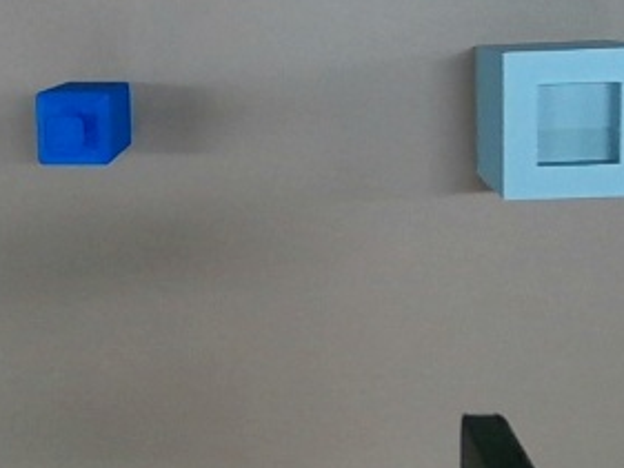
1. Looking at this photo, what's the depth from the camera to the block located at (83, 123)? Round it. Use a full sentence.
The distance between the lens and the block located at (83, 123) is 20 in.
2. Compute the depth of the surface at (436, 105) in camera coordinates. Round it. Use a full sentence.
The distance from the camera to the surface at (436, 105) is 23 in.
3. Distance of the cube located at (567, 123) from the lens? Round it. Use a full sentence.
From the viewpoint of this photo, the cube located at (567, 123) is 21 in away.
